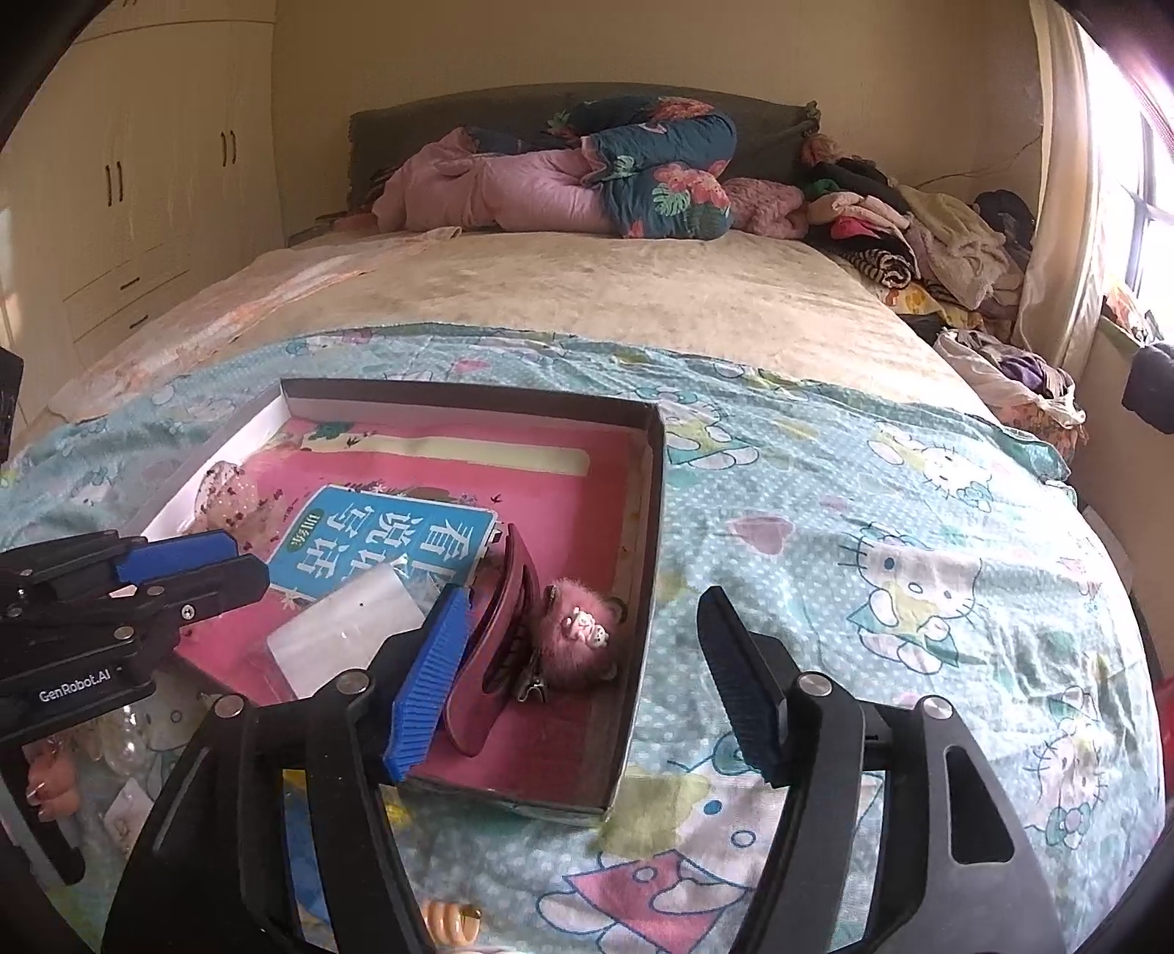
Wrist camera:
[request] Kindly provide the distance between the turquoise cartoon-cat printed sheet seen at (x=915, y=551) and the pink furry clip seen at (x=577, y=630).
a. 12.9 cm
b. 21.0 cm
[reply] b. 21.0 cm
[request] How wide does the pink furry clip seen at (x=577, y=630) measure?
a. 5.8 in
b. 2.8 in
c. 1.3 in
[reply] c. 1.3 in
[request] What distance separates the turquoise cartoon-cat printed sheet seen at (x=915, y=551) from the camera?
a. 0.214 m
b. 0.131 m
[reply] a. 0.214 m
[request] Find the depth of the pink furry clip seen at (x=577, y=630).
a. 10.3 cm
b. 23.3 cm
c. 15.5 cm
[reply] c. 15.5 cm
